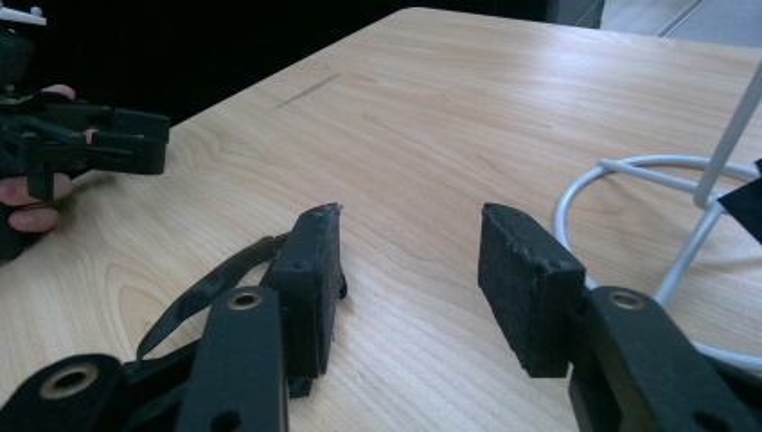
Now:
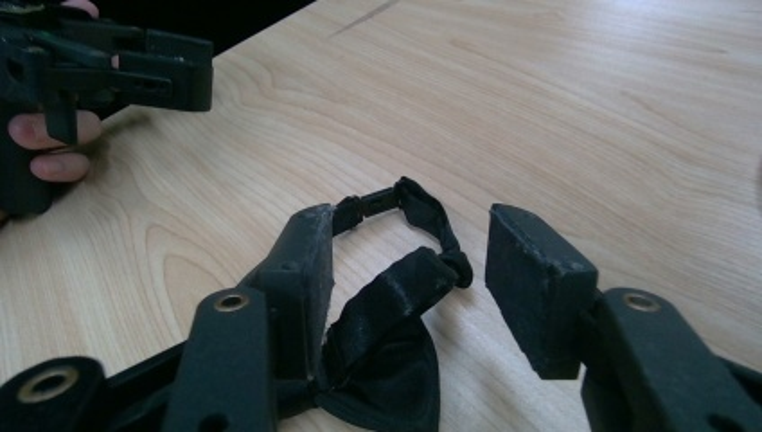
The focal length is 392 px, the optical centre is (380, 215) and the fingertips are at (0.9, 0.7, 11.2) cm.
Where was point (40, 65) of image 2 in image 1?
[31, 144]
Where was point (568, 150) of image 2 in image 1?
[434, 199]
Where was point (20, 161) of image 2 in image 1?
[2, 215]
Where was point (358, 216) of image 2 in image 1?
[274, 251]
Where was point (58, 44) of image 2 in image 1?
[45, 127]
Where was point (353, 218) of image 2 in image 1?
[269, 252]
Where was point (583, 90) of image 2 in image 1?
[452, 155]
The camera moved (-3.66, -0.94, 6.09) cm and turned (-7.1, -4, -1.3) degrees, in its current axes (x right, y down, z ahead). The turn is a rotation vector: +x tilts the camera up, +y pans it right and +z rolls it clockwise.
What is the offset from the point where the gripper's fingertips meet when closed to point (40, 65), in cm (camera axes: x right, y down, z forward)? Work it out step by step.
Match in image 1: (31, 144)
Lens distortion: small
Without the rotation = (31, 144) rotated by (7.1, 4, 1.3) degrees = (70, 91)
Shift in x = 70 - 40 = 30 px
Pixels from centre = 70 - 380 = -310 px
Depth = (focal length · move right - pixels from centre · move ahead) / shift = (392 · (-3.66) - (-310) · 6.09) / 30 = (-1434.72 - (-1887.9)) / 30 = 453.18 / 30 = 15.1 cm
Right of the camera = (x - centre x) · depth / focal length = (40 - 380) · 15.1 / 392 = -13.1 cm
Down from the camera = (y - centre y) · depth / focal length = (65 - 215) · 15.1 / 392 = -5.8 cm
Offset = (right, down, depth) - fingertips = (-13.1, -5.8, 15.1) - (0.9, 0.7, 11.2) = (-14.0, -6.5, 3.9) cm
Between the fingers? no
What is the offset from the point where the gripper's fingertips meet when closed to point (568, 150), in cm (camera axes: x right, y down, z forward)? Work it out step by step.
Match in image 1: (434, 199)
Lens distortion: small
Without the rotation = (434, 199) rotated by (7.1, 4, 1.3) degrees = (464, 151)
Shift in x = 464 - 568 = -104 px
Pixels from centre = 464 - 380 = 84 px
Depth = (focal length · move right - pixels from centre · move ahead) / shift = (392 · (-3.66) - 84 · 6.09) / (-104) = (-1434.72 - 511.56) / (-104) = -1946.28 / (-104) = 18.7 cm
Right of the camera = (x - centre x) · depth / focal length = (568 - 380) · 18.7 / 392 = 9.0 cm
Down from the camera = (y - centre y) · depth / focal length = (150 - 215) · 18.7 / 392 = -3.1 cm
Offset = (right, down, depth) - fingertips = (9.0, -3.1, 18.7) - (0.9, 0.7, 11.2) = (8.1, -3.8, 7.5) cm
Between the fingers? no
